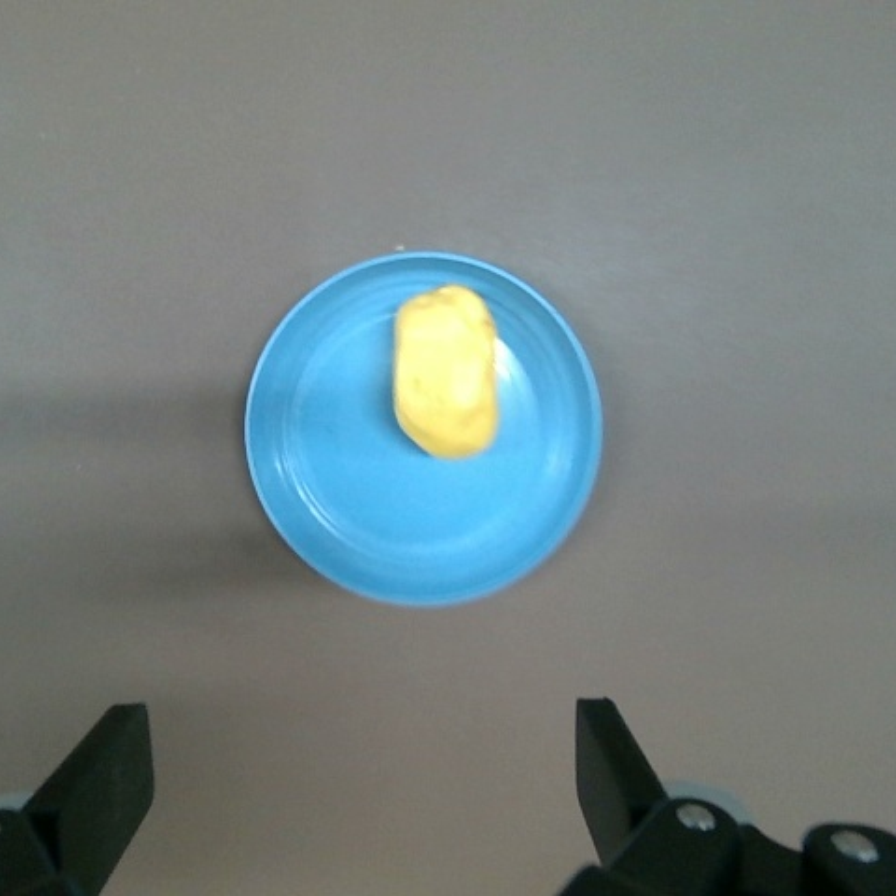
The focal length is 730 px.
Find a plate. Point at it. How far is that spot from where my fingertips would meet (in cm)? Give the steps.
Where the fingertips would meet: at (363, 714), depth ~ 16.4 cm
Plate: at (400, 523), depth ~ 42.2 cm
Ahead = object depth - fingertip depth = 42.2 - 16.4 = 25.8 cm
Right of the fingertips ~ 0.4 cm
Down from the fingertips ~ -1.7 cm
Distance = sqrt(ahead**2 + right**2 + down**2) = sqrt(25.8**2 + 0.4**2 + (-1.7)**2) = 25.9 cm
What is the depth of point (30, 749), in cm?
45.4
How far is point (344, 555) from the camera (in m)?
0.420
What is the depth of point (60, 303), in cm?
41.2
